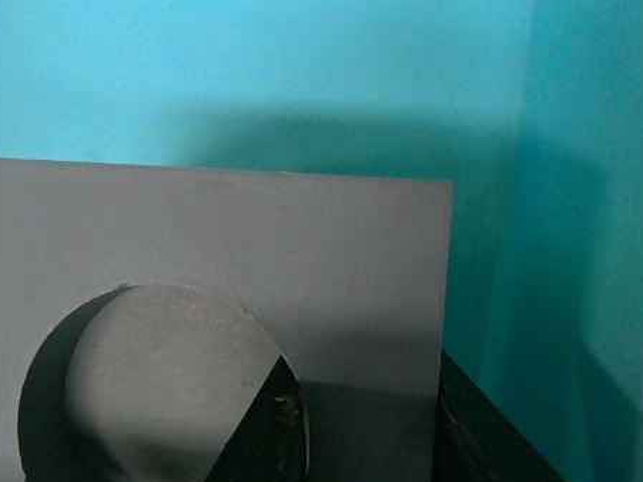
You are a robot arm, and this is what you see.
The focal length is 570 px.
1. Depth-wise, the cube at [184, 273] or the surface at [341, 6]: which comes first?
The cube at [184, 273], I think.
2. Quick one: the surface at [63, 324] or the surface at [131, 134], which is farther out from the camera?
I'd go with the surface at [131, 134].
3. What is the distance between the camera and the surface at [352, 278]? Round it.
It's 3 in away.
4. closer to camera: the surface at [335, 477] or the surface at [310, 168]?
Pretty sure it's the surface at [335, 477].
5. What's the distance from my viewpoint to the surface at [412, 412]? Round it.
Looks like 3 in.
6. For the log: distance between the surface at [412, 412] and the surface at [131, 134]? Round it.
They're about 6 in apart.
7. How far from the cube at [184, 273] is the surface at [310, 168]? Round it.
About 4 in.
